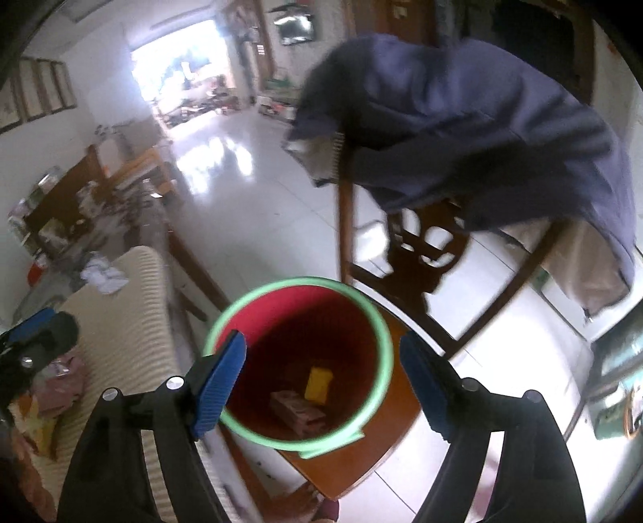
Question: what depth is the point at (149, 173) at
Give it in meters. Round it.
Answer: I'd estimate 1.60 m.

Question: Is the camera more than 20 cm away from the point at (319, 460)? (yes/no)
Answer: yes

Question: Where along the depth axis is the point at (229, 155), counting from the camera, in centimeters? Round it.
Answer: 239 cm.

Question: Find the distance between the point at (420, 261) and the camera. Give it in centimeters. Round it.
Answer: About 43 cm.

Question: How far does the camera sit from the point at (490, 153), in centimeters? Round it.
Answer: The camera is 20 cm from the point at (490, 153).

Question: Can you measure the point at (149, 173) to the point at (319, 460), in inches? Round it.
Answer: That's roughly 88 in.

